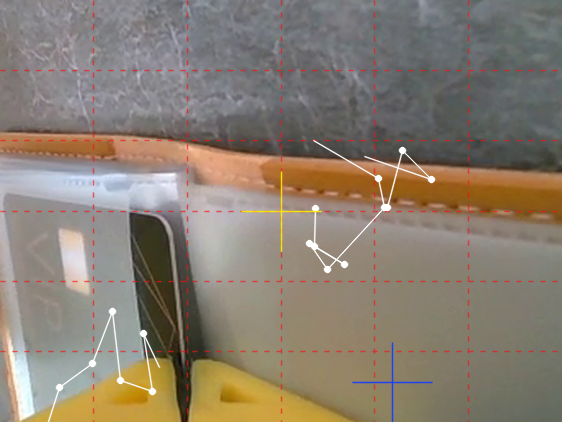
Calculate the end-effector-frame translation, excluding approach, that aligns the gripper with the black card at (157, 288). 0.5 centimeters left and 1.1 centimeters up
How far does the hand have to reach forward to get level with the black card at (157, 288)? 1.1 centimeters
